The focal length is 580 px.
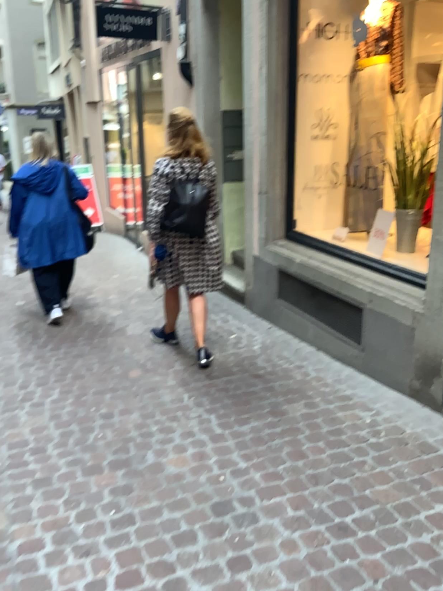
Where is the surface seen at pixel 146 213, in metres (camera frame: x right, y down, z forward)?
(-0.47, -0.51, 3.62)

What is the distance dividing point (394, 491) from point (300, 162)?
292 cm

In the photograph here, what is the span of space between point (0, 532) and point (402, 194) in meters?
2.97

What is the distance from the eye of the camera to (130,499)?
7.74ft

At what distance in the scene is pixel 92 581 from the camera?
1.93 meters

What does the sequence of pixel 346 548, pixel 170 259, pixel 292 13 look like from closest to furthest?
pixel 346 548 → pixel 170 259 → pixel 292 13

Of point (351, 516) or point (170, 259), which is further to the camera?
point (170, 259)

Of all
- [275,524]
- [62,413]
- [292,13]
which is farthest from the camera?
[292,13]

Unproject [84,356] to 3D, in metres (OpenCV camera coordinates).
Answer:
(-0.96, 0.43, 4.07)

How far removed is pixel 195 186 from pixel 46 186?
1776 millimetres

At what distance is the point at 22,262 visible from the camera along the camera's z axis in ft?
15.8

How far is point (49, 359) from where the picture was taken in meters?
4.04

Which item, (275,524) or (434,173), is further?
(434,173)

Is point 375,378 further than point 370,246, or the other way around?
point 370,246

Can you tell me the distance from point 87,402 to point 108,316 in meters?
1.72

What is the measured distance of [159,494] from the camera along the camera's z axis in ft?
7.81

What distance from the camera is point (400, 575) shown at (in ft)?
6.08

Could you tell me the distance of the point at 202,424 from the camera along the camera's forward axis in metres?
2.97

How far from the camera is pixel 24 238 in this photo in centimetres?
479

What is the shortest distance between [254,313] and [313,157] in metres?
1.34

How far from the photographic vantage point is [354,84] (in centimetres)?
399

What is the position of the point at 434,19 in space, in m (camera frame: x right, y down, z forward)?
(1.77, -2.28, 4.73)

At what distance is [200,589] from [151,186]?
240cm
